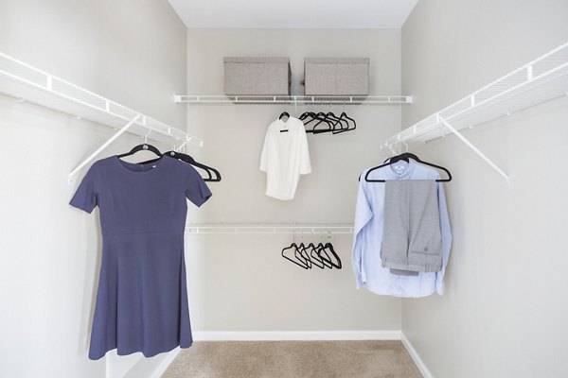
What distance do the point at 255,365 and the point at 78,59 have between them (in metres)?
2.20

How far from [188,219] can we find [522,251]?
7.57 feet

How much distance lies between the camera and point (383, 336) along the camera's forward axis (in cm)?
270

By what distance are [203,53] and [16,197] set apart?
206 cm

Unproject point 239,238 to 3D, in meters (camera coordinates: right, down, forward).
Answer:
(-0.38, 0.43, 2.75)

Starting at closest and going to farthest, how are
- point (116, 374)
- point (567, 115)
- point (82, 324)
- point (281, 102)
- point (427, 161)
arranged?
point (567, 115), point (82, 324), point (116, 374), point (427, 161), point (281, 102)

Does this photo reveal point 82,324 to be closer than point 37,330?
No

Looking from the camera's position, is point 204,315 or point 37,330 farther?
point 204,315

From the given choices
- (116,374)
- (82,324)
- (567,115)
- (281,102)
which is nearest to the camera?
(567,115)

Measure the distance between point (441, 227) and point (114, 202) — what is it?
167 centimetres

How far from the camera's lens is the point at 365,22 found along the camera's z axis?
263 cm

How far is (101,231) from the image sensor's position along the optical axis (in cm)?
146

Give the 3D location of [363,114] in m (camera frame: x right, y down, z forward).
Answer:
(0.68, -0.64, 2.73)

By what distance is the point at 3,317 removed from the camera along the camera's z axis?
1.04m

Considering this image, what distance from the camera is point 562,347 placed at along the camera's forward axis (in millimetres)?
1048

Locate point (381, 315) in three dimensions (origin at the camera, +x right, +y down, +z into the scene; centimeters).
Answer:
(82, 107, 271)

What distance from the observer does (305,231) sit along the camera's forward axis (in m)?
2.70

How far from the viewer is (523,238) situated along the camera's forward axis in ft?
4.05

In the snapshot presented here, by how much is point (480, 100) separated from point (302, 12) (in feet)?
5.60

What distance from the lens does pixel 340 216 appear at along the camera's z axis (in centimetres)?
274

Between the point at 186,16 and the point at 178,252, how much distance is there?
198 centimetres

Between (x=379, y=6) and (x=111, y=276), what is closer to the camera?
(x=111, y=276)

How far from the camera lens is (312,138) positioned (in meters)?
2.73
